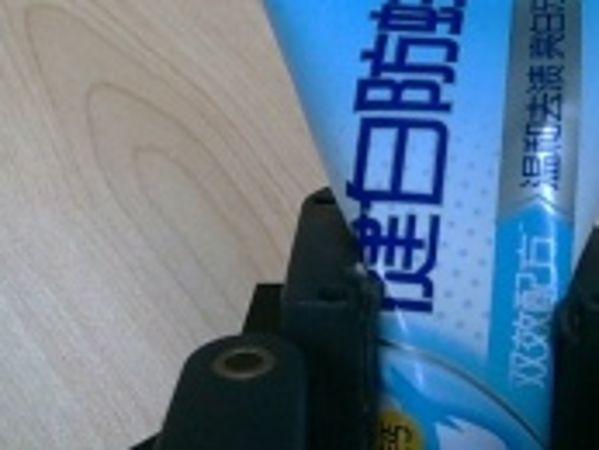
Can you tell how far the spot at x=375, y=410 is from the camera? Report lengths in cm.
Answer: 8.3 cm
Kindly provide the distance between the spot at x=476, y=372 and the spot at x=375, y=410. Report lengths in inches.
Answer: 0.5 in
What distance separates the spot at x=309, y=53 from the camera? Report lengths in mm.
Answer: 88 mm
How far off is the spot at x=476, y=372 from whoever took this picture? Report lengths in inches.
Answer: 3.2 in
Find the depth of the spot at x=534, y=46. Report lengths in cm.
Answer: 8.1 cm
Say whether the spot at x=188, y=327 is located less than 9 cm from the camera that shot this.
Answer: no
